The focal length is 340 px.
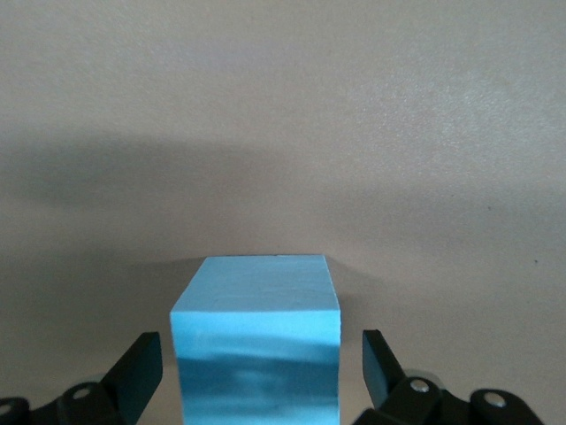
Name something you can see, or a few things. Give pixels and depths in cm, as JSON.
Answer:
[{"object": "blue block", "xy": [256, 350], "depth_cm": 12.2}]

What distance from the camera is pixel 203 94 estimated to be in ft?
0.527

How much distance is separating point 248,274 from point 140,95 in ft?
0.323

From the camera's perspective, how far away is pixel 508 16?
0.501ft

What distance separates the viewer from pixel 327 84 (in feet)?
0.522

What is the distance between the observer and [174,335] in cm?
12.2

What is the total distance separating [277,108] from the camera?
0.162 meters

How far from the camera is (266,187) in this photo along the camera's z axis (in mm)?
170

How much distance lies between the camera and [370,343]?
0.447 feet

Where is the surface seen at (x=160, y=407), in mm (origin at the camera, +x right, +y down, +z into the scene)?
(-72, 111, 195)

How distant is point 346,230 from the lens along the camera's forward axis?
0.569ft

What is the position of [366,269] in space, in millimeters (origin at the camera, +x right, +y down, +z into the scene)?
(42, 29, 178)

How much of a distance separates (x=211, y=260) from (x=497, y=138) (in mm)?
151

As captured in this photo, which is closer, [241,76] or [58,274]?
[241,76]

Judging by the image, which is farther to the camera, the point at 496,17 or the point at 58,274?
the point at 58,274

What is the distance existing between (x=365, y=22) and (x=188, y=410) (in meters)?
0.178

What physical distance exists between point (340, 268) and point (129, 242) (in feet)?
0.360
